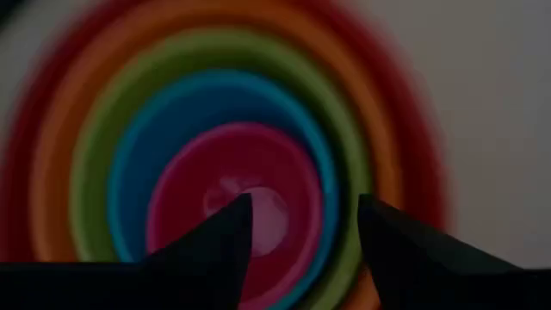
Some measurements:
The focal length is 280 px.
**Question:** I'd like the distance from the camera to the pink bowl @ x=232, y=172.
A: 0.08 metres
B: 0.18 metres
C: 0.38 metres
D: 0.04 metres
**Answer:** B

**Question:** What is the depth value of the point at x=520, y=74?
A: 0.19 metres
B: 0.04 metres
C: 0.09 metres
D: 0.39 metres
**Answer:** A

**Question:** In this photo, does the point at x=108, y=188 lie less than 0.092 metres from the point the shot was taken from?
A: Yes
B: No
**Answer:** B

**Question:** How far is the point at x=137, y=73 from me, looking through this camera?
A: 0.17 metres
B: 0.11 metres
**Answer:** A

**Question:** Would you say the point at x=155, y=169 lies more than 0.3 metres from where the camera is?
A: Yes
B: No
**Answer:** B

